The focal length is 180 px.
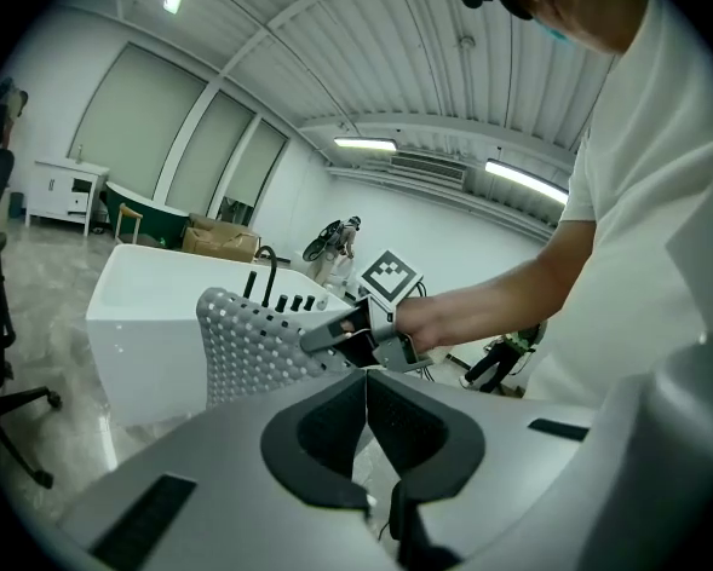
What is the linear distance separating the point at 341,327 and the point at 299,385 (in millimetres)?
152

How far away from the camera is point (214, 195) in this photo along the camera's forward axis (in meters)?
2.506

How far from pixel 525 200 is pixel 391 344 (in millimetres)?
3361

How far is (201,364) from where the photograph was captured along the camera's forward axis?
59.7 centimetres

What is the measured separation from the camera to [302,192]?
145.70 inches

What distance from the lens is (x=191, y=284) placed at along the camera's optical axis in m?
0.684

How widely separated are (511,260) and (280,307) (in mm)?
3247

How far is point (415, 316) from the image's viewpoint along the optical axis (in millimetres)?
227

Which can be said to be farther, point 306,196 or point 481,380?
point 306,196

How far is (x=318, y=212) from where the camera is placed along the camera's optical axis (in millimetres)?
4311

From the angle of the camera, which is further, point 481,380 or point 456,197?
point 456,197

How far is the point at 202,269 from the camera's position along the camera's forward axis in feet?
2.837

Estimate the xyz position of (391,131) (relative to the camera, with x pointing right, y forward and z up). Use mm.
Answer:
(498, 2201, 2280)

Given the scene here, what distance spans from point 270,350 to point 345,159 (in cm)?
443.5

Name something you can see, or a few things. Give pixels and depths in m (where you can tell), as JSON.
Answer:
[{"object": "bathtub", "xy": [142, 335]}, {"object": "mat", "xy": [251, 347], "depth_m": 0.252}]

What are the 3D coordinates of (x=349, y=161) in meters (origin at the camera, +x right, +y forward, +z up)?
(-0.179, 3.635, 2.769)

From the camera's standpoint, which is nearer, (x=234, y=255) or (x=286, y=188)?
(x=234, y=255)

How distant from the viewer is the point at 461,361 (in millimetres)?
2638
